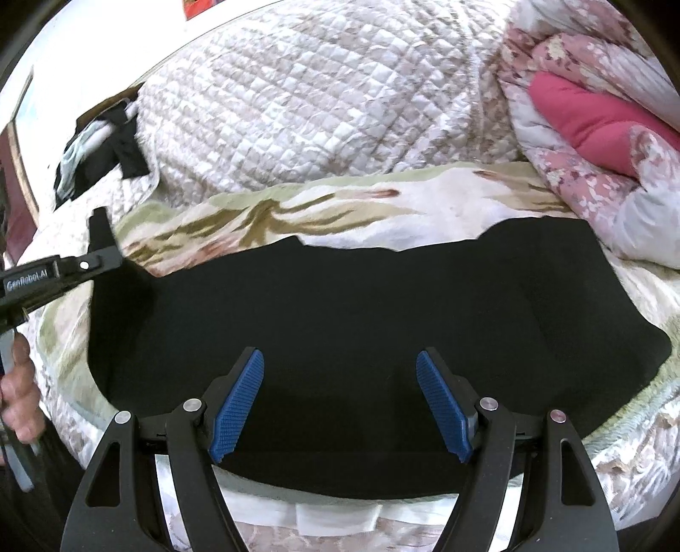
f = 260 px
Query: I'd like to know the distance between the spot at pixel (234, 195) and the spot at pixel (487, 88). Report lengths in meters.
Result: 0.565 m
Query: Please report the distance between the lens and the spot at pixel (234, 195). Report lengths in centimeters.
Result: 49.4 cm
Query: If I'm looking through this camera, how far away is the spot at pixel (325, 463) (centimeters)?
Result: 11.4 cm
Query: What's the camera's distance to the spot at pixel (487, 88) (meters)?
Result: 0.333 m
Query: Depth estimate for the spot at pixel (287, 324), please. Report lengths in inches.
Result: 7.5 in
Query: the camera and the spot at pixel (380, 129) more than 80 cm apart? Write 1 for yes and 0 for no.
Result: 0
